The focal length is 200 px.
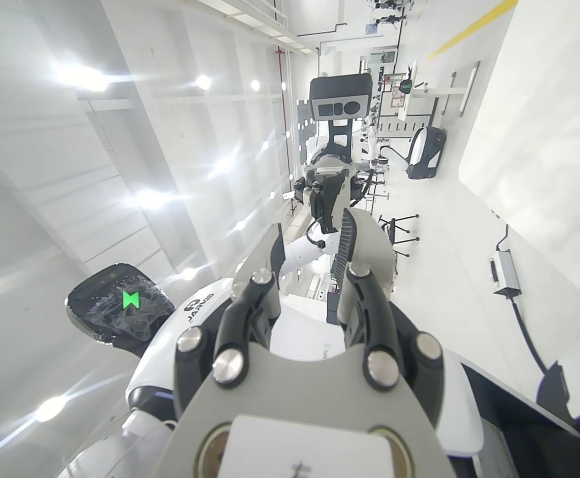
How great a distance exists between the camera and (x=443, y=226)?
236.0cm

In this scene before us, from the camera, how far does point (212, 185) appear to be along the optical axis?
483.2 centimetres

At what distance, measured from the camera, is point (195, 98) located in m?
4.126

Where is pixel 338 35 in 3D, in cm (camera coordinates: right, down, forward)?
(97.5, -589.1, 630.1)

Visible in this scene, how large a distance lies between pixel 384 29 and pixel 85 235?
8.703 meters

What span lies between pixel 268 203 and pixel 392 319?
7.413 metres

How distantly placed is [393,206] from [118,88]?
5.599 metres

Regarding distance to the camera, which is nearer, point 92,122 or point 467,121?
point 467,121

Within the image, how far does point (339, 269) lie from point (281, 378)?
0.216 ft

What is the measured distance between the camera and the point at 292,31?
6.386 meters

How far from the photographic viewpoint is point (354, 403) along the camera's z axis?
0.060 metres

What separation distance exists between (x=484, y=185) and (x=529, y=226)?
0.160 meters

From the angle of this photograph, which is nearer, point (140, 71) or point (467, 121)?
point (467, 121)

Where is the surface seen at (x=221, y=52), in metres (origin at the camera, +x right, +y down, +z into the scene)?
(-2.037, -4.045, 4.773)

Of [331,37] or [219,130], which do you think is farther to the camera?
[331,37]

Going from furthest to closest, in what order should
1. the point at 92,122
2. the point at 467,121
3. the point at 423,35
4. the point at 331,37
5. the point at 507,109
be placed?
the point at 331,37
the point at 423,35
the point at 92,122
the point at 467,121
the point at 507,109

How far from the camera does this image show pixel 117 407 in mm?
3271

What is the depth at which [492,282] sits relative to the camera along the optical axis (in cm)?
135.0

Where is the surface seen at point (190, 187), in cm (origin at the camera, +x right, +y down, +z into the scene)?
(-241.9, -74.8, 417.3)

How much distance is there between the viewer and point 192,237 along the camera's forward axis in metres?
4.520

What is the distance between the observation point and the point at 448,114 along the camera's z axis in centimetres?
254.8

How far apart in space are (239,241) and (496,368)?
5.891 metres

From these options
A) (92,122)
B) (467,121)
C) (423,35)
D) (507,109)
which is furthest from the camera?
(423,35)
